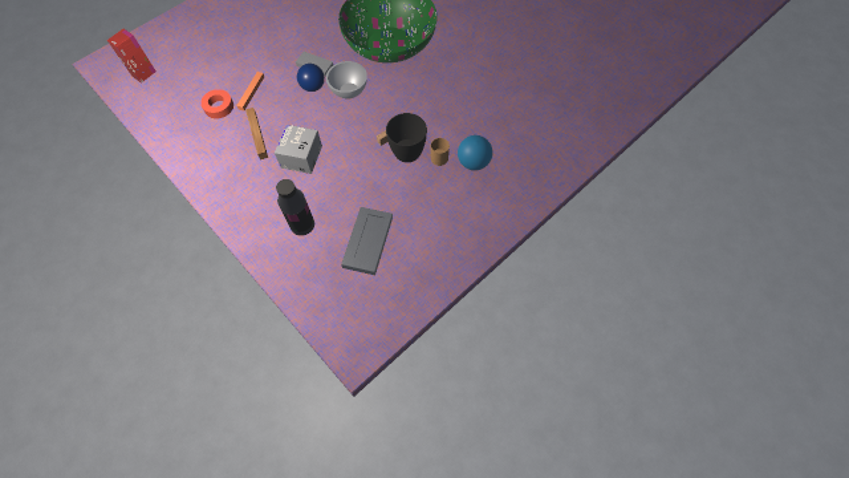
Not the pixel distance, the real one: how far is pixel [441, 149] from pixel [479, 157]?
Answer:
approximately 0.098 m
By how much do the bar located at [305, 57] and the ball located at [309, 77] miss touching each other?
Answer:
approximately 0.012 m
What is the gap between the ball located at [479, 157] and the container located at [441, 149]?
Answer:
approximately 0.017 m
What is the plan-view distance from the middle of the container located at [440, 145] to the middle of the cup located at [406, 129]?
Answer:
approximately 0.065 m
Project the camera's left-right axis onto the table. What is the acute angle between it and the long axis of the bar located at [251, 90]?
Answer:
approximately 72°
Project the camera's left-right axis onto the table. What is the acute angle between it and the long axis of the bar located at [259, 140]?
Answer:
approximately 70°
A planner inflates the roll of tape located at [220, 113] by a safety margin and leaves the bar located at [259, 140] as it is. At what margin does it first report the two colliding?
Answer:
approximately 0.038 m
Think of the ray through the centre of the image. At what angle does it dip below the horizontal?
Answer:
approximately 64°
